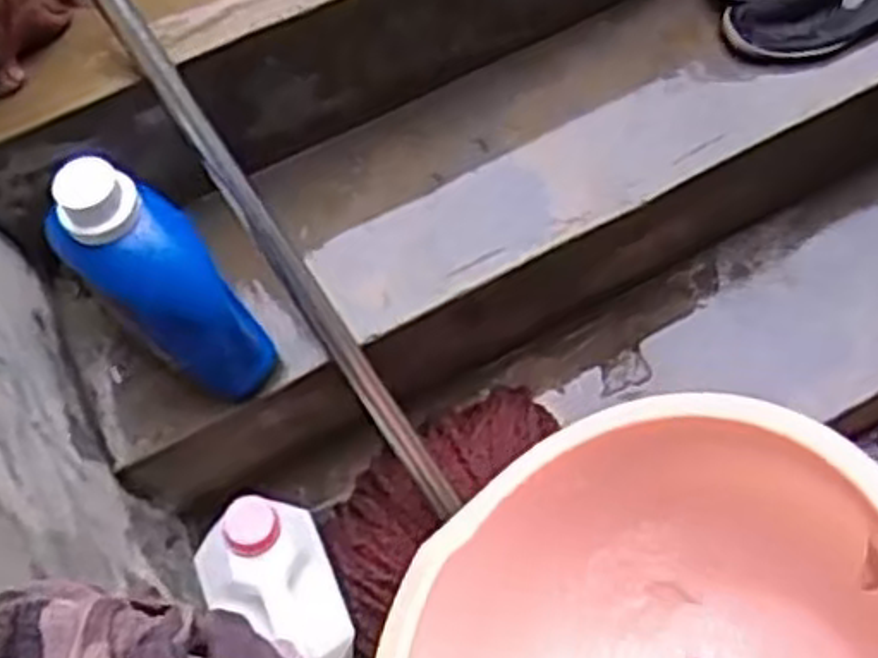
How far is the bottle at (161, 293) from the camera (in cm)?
90.9
